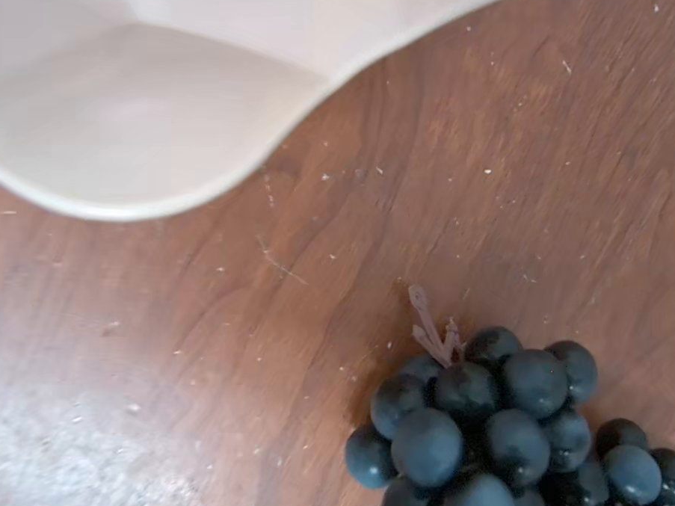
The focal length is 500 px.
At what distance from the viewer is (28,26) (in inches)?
4.20

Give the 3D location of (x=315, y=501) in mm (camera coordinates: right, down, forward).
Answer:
(-8, 80, 167)

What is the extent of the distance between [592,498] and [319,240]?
4.53 inches

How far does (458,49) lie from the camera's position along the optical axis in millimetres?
163

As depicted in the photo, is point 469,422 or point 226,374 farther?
point 226,374

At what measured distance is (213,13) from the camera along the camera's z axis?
11.5 cm

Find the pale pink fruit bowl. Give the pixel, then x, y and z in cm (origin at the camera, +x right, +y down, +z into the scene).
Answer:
[134, 53], at (-4.1, -3.8, 10.8)

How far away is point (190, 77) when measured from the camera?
0.104 m

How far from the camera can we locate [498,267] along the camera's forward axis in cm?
17.5

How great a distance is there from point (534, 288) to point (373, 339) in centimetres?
6.3

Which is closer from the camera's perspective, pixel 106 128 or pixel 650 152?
pixel 106 128

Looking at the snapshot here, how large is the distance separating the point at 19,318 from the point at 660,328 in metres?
0.223

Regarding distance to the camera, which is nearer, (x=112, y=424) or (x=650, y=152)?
(x=112, y=424)

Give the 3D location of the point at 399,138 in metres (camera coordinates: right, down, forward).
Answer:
(0.020, -0.033, 0.162)

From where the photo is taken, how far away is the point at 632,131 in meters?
0.182

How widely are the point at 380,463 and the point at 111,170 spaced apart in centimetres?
10.2

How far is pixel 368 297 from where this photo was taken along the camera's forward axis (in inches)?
6.47

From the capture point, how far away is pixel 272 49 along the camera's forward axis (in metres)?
0.107
